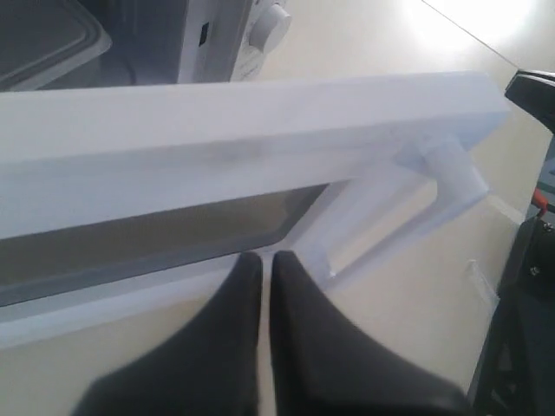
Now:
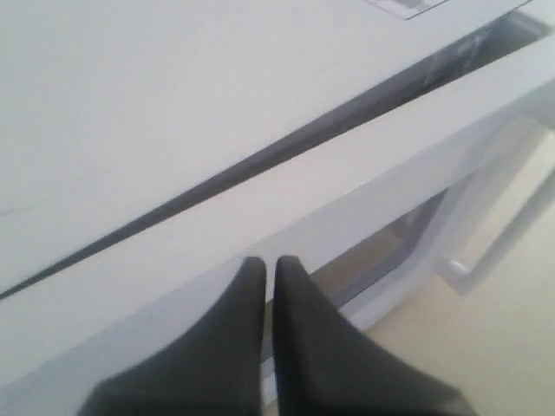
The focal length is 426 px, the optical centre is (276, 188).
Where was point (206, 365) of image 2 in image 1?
on the gripper
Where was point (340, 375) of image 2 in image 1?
on the gripper
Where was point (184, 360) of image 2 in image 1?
on the gripper
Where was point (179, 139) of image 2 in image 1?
out of view
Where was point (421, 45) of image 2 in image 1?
out of view
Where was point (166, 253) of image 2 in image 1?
out of view
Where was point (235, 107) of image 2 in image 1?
out of view
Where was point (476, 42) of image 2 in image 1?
out of view
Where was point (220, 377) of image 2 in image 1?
on the gripper
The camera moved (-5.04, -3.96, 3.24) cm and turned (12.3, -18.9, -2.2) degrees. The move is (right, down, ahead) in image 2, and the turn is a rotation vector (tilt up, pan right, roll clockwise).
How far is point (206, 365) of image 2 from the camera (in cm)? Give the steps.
Same point in image 1: it moves with the camera, so can't triangulate
Depth: about 6.3 cm
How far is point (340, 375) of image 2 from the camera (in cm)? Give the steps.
Same point in image 1: it moves with the camera, so can't triangulate
Depth: about 6.0 cm
